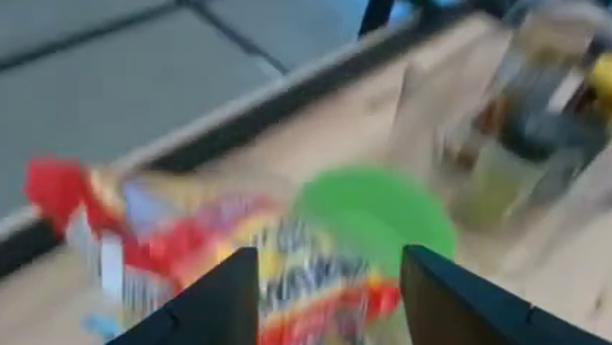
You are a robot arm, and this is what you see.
Query: Does the surface at <137, 21> lie beyond 4 feet of the camera? Return JSON.
Result: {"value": true}
Query: Which object, the surface at <217, 18> or the surface at <487, 209>, has more distance to the camera? Return JSON.
Result: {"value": "surface at <217, 18>"}
Query: Checking: how far is the surface at <487, 209> from the surface at <156, 88> (feet)? No need to be exact. Return JSON.
Result: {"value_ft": 5}
